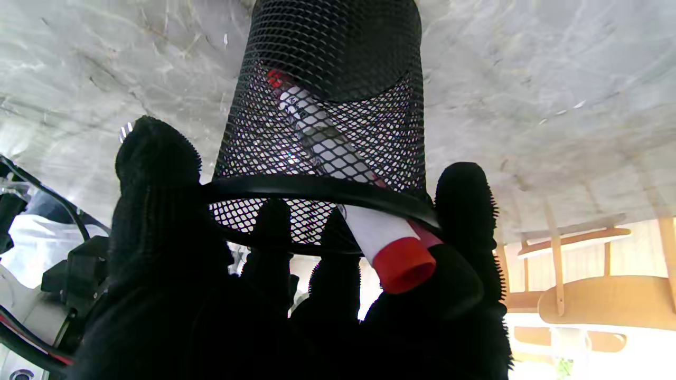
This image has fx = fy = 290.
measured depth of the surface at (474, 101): 17 centimetres
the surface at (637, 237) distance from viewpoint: 33 centimetres
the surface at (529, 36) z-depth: 13 centimetres
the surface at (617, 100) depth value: 16 centimetres
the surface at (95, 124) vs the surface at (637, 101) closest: the surface at (637, 101)
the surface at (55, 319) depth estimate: 19 centimetres
